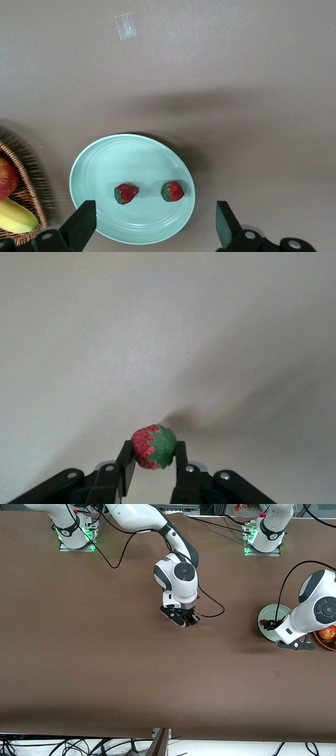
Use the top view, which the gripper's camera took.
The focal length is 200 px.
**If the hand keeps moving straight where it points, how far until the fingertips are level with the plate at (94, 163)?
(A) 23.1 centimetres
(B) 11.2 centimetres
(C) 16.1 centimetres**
(C)

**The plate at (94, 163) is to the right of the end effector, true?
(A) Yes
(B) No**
(B)

